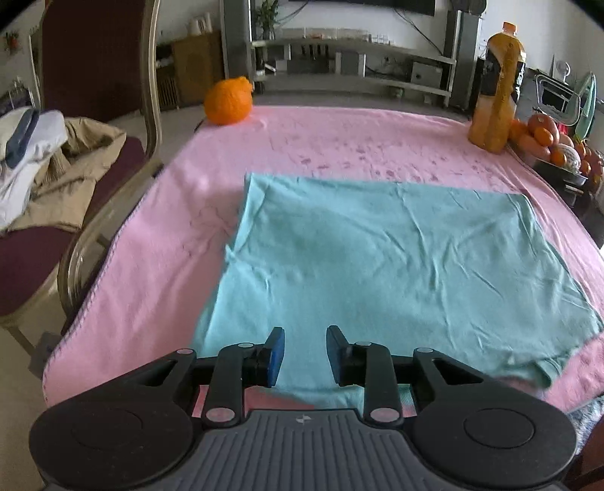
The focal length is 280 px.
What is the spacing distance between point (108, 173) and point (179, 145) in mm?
1284

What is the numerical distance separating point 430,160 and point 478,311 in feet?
0.949

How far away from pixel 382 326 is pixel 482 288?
0.112m

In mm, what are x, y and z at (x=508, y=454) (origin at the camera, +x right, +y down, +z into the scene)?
(43, 39, 38)

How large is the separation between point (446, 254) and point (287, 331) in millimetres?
172

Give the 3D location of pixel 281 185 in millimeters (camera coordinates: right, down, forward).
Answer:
(-27, -94, 307)

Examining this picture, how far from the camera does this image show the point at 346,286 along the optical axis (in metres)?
0.226

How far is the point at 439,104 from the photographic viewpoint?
1944mm

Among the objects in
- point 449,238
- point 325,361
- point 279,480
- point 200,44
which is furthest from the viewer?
point 200,44

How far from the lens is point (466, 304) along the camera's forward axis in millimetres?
213

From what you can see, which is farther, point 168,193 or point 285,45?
point 285,45

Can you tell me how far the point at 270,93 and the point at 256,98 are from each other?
0.168m

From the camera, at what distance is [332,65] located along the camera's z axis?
70.60 inches

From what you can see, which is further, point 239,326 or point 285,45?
point 285,45

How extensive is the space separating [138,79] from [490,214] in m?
0.604

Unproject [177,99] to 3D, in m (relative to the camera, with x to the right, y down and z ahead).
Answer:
(-1.041, -1.378, 1.822)

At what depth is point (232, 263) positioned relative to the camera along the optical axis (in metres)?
0.237

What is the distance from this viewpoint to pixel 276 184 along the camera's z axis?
1.005ft

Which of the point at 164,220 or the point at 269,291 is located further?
the point at 164,220

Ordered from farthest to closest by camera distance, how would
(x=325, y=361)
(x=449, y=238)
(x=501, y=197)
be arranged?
(x=501, y=197), (x=449, y=238), (x=325, y=361)

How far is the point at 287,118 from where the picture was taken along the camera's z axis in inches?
19.95

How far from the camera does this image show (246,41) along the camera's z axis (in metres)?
1.603

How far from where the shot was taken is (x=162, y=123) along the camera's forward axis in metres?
1.683
